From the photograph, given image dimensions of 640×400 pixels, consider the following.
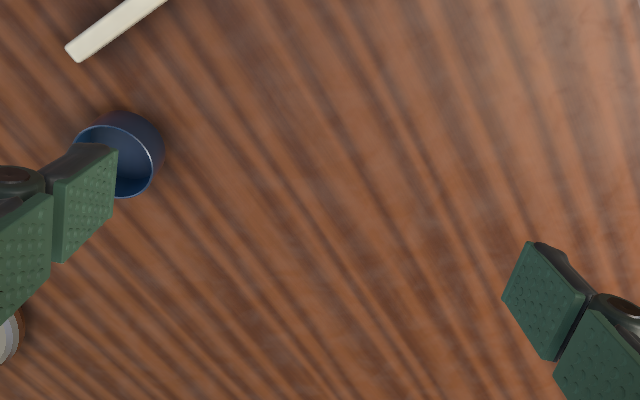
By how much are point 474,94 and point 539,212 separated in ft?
0.719

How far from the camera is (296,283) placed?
2.747ft

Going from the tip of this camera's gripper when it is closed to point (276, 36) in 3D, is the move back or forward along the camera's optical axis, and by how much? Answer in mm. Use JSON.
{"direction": "forward", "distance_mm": 462}

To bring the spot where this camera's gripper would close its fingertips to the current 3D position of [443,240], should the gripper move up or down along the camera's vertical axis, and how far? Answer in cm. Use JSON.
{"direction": "down", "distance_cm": 5.4}

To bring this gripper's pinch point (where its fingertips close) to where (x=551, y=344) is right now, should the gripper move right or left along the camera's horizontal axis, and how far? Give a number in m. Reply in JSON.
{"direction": "right", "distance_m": 0.068}

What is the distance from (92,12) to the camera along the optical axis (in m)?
0.627

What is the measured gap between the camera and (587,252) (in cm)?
78.0

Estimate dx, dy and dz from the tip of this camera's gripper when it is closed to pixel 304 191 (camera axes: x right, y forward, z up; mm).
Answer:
(-24, 576, 22)

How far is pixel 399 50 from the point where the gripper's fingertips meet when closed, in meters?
0.515

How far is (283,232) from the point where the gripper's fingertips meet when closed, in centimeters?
61.9

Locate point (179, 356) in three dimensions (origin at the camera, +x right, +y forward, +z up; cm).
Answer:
(-26.5, 94.0, -29.5)

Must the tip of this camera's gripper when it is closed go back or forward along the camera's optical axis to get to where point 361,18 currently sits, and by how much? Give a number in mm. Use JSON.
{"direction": "forward", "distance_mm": 447}

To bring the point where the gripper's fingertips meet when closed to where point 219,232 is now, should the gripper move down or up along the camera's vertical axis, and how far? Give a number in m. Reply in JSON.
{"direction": "down", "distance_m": 0.042}

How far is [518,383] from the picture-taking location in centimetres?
93.8

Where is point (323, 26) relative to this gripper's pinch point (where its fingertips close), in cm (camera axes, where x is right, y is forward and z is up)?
(0.4, 45.3, 22.6)

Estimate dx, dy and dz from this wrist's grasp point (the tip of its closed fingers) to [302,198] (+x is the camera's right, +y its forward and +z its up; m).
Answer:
(-0.027, 0.582, 0.012)

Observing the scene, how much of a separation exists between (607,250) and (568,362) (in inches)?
29.23

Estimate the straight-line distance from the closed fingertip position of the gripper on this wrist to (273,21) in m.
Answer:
0.512

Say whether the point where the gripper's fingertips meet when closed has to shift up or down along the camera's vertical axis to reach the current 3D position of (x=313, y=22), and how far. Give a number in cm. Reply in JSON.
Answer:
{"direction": "up", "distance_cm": 23.0}

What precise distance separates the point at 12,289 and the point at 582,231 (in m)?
0.801
